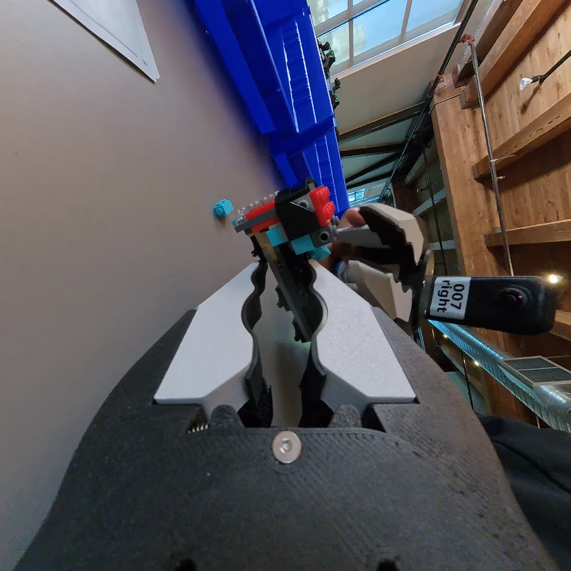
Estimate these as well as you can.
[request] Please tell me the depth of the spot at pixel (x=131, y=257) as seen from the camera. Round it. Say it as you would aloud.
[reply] Eleven centimetres.
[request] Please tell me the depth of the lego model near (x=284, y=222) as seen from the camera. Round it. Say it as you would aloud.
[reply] Eleven centimetres.
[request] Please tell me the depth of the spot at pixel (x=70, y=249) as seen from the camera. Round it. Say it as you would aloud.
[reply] Eight centimetres.
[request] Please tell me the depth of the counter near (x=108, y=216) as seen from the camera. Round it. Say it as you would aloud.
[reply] Ten centimetres.
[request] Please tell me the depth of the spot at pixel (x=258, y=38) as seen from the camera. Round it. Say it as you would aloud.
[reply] Twenty-three centimetres.
